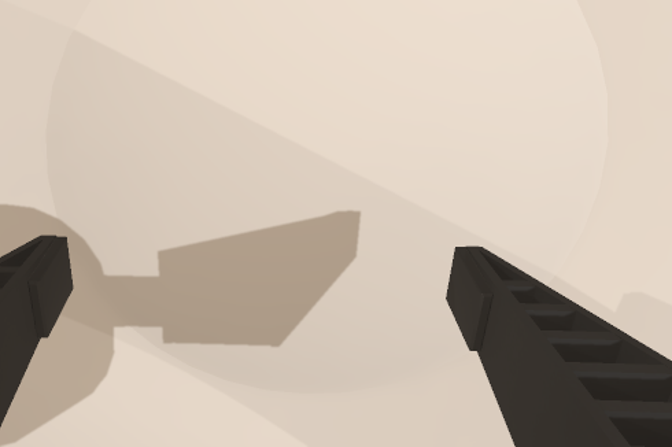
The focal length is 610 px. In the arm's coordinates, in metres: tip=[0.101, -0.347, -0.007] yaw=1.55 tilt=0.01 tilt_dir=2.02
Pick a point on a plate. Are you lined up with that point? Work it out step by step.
Plate: pixel (253, 170)
Where the gripper would land: (259, 202)
Offset right in the picture ≈ -0.002 m
Offset up in the picture ≈ 0.009 m
Picture right, in the arm's axes = (cos(yaw), sin(yaw)) = (cos(1.55), sin(1.55)) = (0.021, 1.000)
Picture up, in the arm's axes = (-sin(yaw), cos(yaw)) = (-1.000, 0.021)
Move = offset right · picture right + offset up · picture up = -0.002 · (0.021, 1.000) + 0.009 · (-1.000, 0.021) = (-0.009, -0.002) m
New position = tip + move = (0.101, -0.347) + (-0.009, -0.002) = (0.092, -0.349) m
Length of the move = √((-0.009)² + (-0.002)²) = 0.009 m
Lined up (within 0.02 m)? 0.009 < 0.02, so yes
